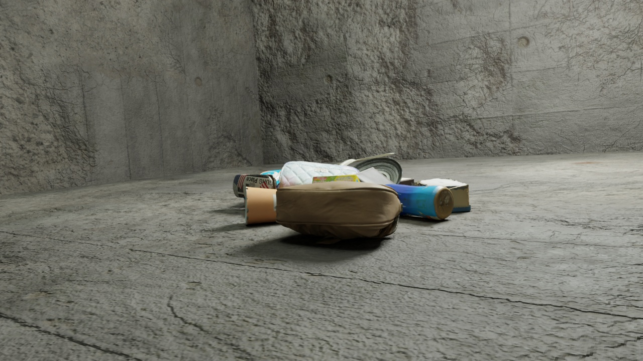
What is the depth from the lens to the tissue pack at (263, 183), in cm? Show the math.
Opposite edges: (239, 187), (279, 181)
Real span across the view ≈ 11.3 cm
Span in pixels = √((279 − 239)² + (187 − 181)²) = 40 px
Focal length ≈ 460 px
Depth = focal length × real span ÷ span in pixels = 460 × 11.3 ÷ 40 = 129.9 cm
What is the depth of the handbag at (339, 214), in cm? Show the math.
Opposite edges: (275, 210), (401, 210)
Real span across the view ≈ 20.5 cm
Span in pixels = 401 − 275 = 126 px
Depth = focal length × real span ÷ span in pixels = 460 × 20.5 ÷ 126 = 74.8 cm
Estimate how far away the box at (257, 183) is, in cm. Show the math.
Opposite edges: (232, 186), (276, 186)
Real span across the view ≈ 11.2 cm
Span in pixels = 276 − 232 = 44 px
Depth = focal length × real span ÷ span in pixels = 460 × 11.2 ÷ 44 = 117.1 cm
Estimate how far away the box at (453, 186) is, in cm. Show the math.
Opposite edges: (420, 185), (468, 185)
Real span across the view ≈ 10.6 cm
Span in pixels = 468 − 420 = 48 px
Depth = focal length × real span ÷ span in pixels = 460 × 10.6 ÷ 48 = 101.6 cm
